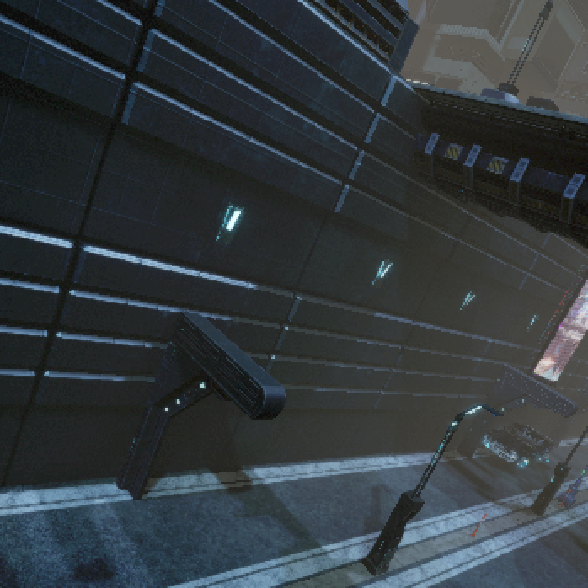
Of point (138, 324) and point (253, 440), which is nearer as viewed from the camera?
point (138, 324)

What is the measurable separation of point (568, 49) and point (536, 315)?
32781 millimetres

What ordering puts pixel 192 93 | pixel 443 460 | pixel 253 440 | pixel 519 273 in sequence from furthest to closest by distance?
pixel 443 460 > pixel 519 273 > pixel 253 440 > pixel 192 93

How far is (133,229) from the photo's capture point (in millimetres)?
11400

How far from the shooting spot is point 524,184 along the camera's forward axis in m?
12.8

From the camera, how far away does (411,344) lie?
64.8ft

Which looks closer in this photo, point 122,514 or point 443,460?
point 122,514

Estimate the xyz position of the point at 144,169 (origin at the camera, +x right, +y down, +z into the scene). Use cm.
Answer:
(-294, -238, 1104)

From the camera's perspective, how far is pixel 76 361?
11.5 meters

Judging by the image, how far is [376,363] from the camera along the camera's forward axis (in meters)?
18.5

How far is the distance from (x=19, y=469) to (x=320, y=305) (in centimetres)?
860

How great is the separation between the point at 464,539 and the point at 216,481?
355 inches

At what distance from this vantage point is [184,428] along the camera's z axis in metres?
14.5

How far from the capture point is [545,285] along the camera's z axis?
24025mm

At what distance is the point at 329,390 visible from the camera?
17452mm

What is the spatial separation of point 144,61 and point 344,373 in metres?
10.9

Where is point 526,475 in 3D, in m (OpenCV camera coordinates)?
(11.98, 9.46, 26.59)

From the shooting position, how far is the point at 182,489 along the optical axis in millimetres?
14375

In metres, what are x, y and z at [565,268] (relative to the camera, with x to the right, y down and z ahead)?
(12.47, -1.02, 24.66)

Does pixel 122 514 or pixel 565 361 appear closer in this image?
pixel 122 514

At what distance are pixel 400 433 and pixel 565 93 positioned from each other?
53050 millimetres

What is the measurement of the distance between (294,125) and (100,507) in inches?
392

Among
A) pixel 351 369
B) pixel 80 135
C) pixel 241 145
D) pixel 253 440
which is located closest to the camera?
pixel 80 135
